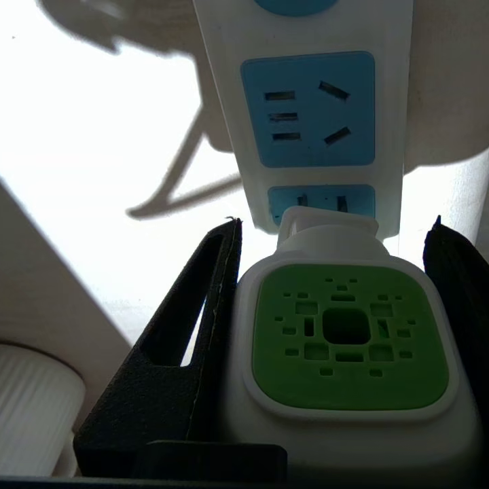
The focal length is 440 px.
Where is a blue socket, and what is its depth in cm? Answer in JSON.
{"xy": [322, 202], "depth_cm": 14.3}
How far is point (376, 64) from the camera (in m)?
0.11
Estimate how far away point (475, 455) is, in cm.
7.4
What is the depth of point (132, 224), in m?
0.20
